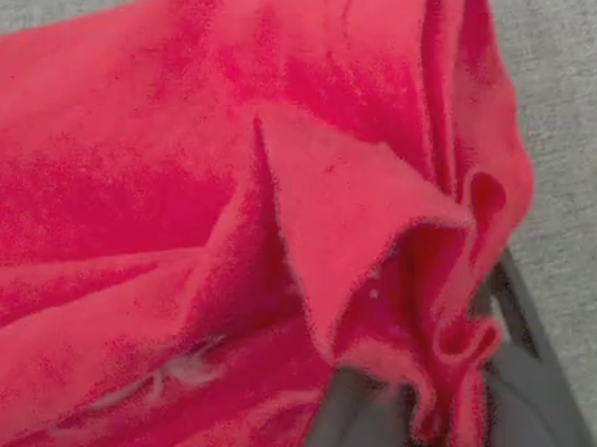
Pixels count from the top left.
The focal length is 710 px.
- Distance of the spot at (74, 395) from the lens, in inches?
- About 5.0 in.
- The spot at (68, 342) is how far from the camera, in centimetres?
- About 12.7 cm.
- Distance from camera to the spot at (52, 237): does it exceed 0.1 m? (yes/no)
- Yes.
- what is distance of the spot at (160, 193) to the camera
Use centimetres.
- About 13.8 cm.
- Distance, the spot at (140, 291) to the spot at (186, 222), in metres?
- About 0.015 m.
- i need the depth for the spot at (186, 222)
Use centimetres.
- About 13.7 cm.
